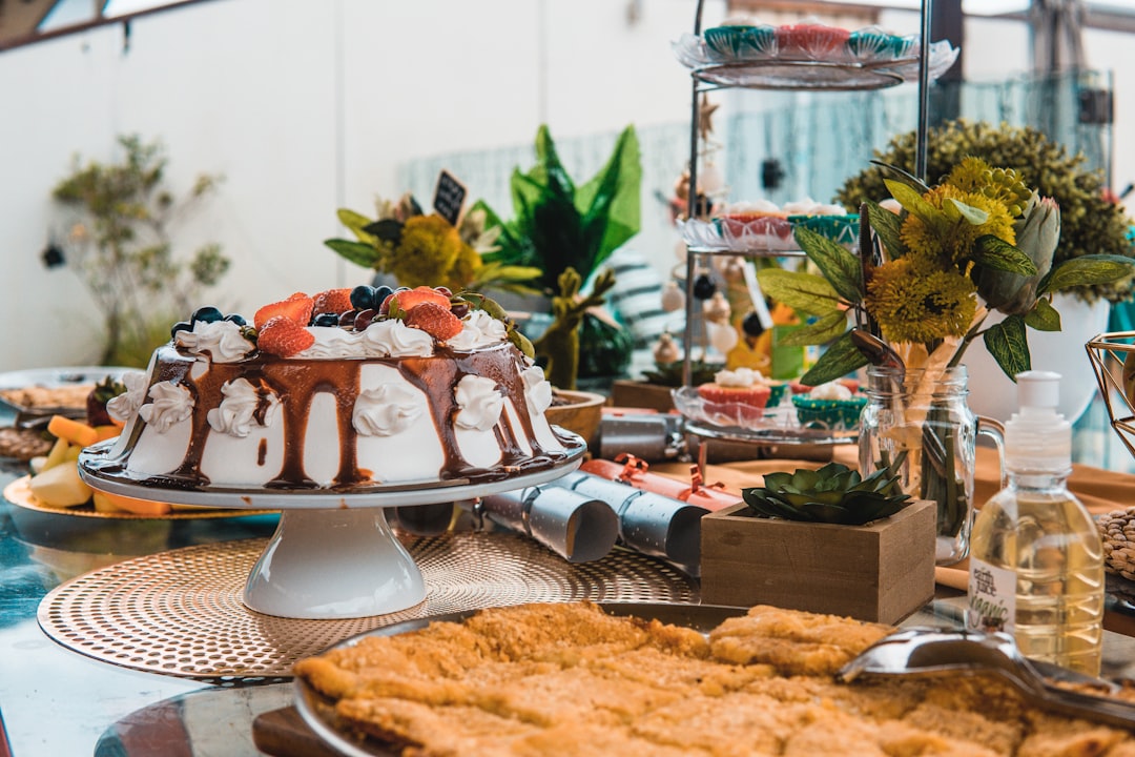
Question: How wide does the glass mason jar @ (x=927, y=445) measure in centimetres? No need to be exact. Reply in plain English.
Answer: roughly 9 centimeters

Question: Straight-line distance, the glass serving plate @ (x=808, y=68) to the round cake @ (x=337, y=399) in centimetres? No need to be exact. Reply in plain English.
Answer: Approximately 61 centimeters.

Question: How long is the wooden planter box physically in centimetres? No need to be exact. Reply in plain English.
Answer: That's around 13 centimeters.

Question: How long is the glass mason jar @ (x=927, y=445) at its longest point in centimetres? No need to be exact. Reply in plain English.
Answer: It's about 12 centimeters long.

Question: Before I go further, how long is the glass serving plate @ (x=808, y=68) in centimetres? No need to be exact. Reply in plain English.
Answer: That's around 22 centimeters.

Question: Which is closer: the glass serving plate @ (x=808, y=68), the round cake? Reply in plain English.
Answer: It looks like the round cake is nearer.

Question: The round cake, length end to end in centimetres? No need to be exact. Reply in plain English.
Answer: 26 centimeters or so.

